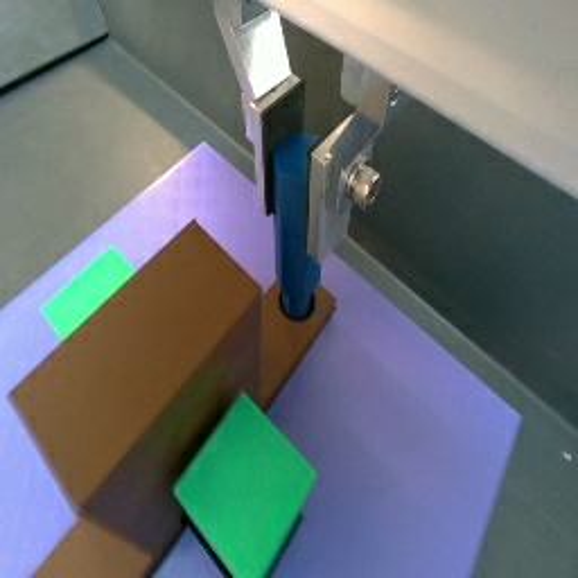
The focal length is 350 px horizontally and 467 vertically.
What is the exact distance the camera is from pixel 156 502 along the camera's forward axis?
0.357 ft

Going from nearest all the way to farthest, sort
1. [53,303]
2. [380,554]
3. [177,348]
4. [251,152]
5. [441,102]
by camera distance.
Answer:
1. [441,102]
2. [177,348]
3. [53,303]
4. [380,554]
5. [251,152]

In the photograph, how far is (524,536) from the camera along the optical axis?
202mm

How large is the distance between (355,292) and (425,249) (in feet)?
0.28

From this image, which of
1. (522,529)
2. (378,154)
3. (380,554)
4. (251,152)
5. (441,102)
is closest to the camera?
(441,102)

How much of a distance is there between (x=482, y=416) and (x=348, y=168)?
12.5 centimetres

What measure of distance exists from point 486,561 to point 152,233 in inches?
9.36

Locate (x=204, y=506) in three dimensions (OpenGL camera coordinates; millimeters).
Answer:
(-22, -46, -99)

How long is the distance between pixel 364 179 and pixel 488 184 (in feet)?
0.48

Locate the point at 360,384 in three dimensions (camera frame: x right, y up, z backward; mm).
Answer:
(39, -36, -177)

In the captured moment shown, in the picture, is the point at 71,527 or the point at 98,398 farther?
the point at 71,527

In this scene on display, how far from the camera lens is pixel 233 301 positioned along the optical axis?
3.98 inches

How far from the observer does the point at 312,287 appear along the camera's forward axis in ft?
0.59

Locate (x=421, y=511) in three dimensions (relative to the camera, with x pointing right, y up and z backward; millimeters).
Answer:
(61, -74, -154)

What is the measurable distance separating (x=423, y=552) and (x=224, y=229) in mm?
161

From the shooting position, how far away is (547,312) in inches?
8.64

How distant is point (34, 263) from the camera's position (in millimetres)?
260

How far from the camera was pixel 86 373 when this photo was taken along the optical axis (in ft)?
0.29

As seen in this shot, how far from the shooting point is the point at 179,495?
0.10 metres

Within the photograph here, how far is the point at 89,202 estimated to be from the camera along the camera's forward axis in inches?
11.39

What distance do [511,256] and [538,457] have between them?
0.10 m

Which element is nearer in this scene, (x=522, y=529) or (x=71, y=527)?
(x=71, y=527)

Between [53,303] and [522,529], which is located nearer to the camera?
[53,303]
